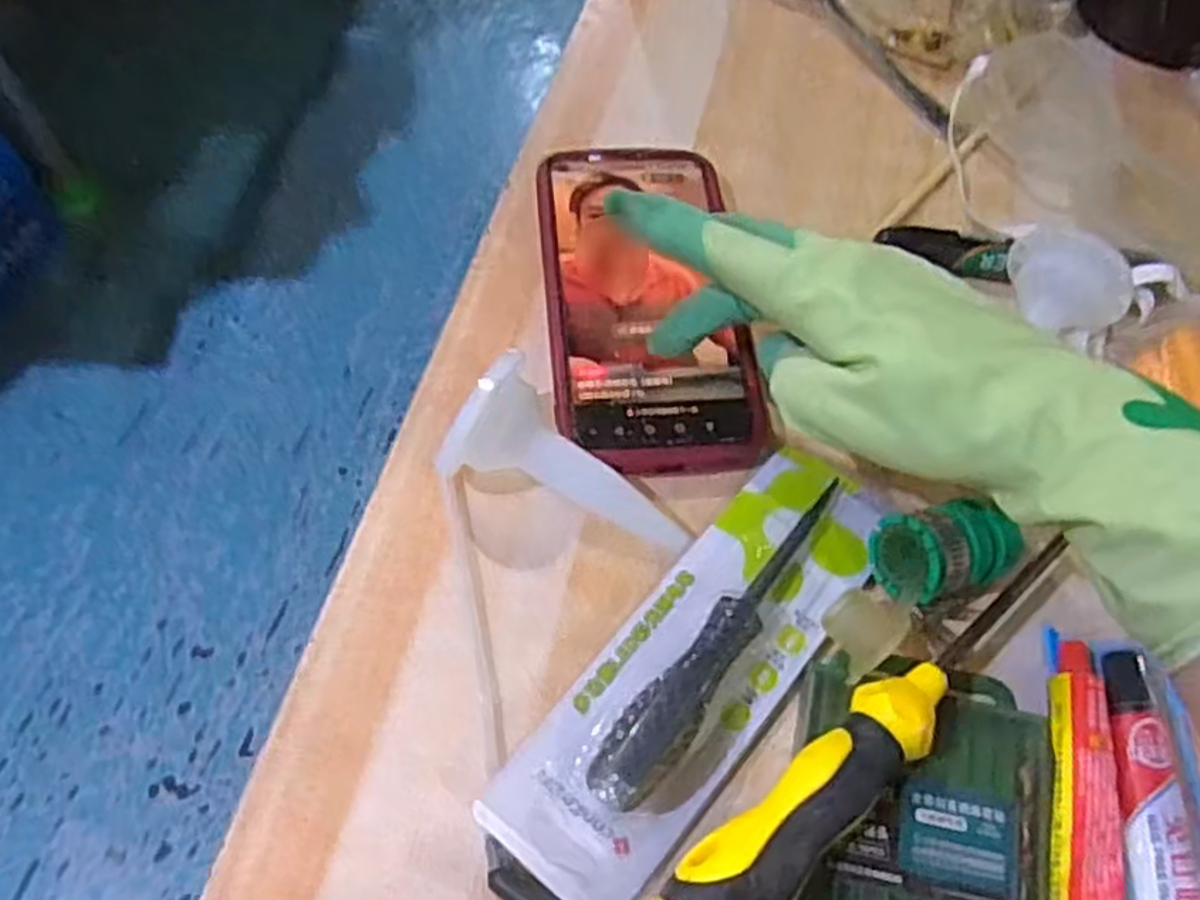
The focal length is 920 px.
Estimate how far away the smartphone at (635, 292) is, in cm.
38.2
